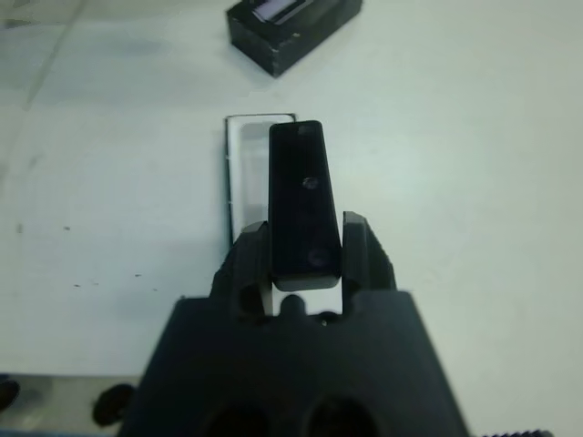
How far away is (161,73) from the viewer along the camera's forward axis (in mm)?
210

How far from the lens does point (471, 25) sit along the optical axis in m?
0.24

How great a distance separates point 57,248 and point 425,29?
0.34 meters

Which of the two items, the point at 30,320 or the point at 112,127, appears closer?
the point at 30,320

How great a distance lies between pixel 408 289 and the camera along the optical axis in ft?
0.59

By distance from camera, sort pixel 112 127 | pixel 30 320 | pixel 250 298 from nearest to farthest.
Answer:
pixel 250 298
pixel 30 320
pixel 112 127

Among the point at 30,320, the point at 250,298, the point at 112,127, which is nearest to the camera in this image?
the point at 250,298

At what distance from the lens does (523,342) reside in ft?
0.57

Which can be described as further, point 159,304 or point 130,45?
point 130,45

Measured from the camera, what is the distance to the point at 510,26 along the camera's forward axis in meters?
0.25

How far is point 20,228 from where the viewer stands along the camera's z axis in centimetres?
17.2

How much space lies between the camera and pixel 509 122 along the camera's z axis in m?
0.22

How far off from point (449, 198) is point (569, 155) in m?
0.12

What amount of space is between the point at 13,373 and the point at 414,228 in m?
0.27

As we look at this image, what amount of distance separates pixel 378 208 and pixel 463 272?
0.07 m

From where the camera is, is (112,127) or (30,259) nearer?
(30,259)

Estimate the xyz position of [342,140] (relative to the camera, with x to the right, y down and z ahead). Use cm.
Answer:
(3.2, -7.1, 20.5)

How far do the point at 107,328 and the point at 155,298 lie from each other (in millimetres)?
31

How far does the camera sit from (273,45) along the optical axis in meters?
0.19

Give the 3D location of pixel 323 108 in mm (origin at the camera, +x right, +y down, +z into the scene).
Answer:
(18, -98, 211)

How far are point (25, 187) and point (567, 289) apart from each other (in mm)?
383

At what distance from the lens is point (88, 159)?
188mm

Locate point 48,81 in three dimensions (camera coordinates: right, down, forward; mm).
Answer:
(-196, -119, 203)
